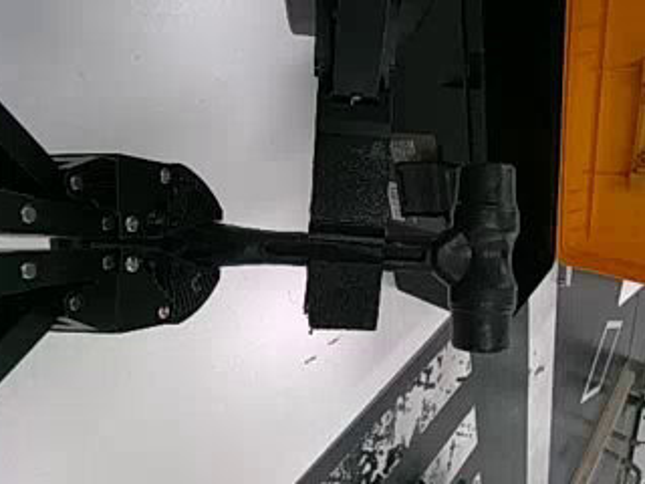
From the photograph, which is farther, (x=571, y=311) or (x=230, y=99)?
(x=571, y=311)

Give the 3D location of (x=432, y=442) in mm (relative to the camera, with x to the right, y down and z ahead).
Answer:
(630, 1148, 2457)

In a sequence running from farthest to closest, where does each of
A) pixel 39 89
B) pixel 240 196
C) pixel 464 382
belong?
pixel 464 382
pixel 240 196
pixel 39 89

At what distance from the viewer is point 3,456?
1.005 ft

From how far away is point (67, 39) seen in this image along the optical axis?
0.279 m

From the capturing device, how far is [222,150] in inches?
14.41

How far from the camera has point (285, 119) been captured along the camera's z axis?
400mm

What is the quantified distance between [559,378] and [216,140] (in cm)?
474.8

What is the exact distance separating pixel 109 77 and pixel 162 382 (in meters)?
0.238

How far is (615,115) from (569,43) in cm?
10.0

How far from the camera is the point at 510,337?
2986 millimetres

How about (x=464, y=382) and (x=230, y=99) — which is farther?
(x=464, y=382)

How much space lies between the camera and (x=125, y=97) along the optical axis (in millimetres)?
308

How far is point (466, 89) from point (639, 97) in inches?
9.76

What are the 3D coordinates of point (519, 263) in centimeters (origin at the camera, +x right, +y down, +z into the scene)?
(26.3, 2.8, 56.6)

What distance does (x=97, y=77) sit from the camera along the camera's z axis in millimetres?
295

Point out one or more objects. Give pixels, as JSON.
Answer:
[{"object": "hammer handle", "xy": [269, 245]}]

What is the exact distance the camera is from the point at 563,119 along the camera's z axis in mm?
513
